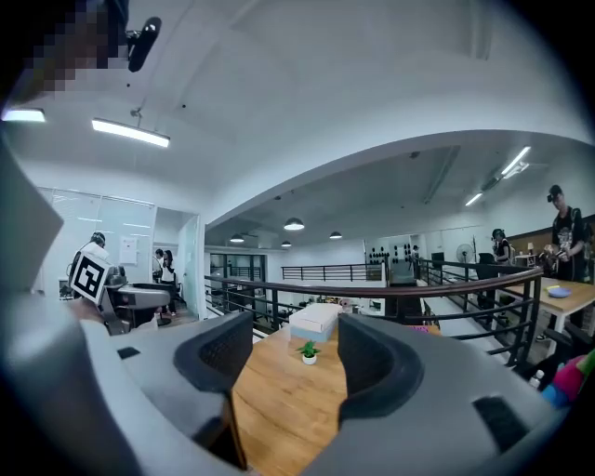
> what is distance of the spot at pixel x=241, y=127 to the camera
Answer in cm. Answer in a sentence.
It's 197 cm away.
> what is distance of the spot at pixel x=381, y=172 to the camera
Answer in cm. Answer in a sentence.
It's 311 cm away.
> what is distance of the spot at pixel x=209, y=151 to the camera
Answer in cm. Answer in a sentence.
It's 230 cm away.
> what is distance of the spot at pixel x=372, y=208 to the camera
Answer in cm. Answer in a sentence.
It's 517 cm away.
